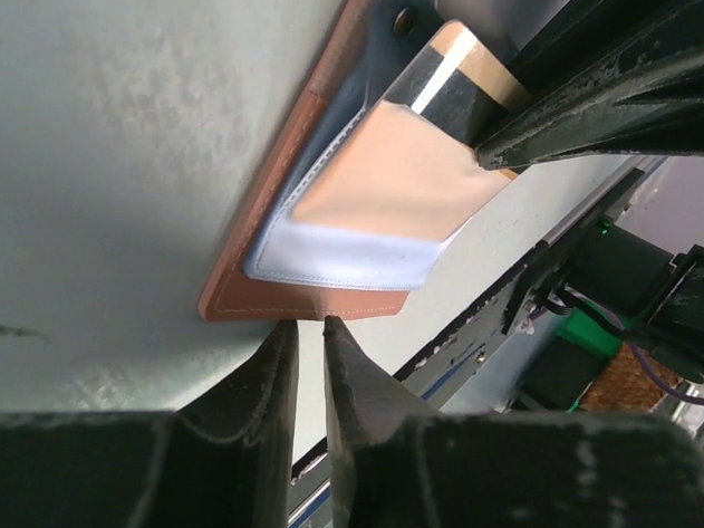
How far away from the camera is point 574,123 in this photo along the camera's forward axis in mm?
114

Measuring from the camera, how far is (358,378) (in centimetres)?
9.2

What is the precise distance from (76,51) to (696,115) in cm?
13.2

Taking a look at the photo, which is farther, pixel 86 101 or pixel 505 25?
pixel 505 25

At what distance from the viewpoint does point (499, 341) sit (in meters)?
0.414

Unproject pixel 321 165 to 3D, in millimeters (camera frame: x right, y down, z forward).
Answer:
(-7, -22, 107)

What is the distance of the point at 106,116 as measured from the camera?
0.234ft

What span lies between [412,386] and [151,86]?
264 millimetres

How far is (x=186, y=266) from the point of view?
0.334 feet

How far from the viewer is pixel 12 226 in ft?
0.228

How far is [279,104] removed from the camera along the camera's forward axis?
0.317ft

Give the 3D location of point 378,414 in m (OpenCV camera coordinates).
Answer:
(0.004, 0.023, 0.074)

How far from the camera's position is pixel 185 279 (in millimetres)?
104

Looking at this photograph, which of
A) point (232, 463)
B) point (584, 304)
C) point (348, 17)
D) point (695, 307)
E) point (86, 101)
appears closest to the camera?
point (232, 463)

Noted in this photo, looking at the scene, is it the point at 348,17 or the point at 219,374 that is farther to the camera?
the point at 219,374

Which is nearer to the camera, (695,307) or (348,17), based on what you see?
(348,17)

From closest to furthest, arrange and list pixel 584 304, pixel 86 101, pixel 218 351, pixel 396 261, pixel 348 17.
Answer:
pixel 86 101, pixel 348 17, pixel 218 351, pixel 396 261, pixel 584 304

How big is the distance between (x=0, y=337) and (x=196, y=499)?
0.061 metres

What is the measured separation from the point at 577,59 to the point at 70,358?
0.424ft

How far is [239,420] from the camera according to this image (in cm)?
6.9

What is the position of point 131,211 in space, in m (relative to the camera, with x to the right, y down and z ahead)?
(-0.040, -0.010, 0.084)

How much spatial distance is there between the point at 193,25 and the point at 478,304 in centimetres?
27.6

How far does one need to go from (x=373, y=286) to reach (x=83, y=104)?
0.108 m
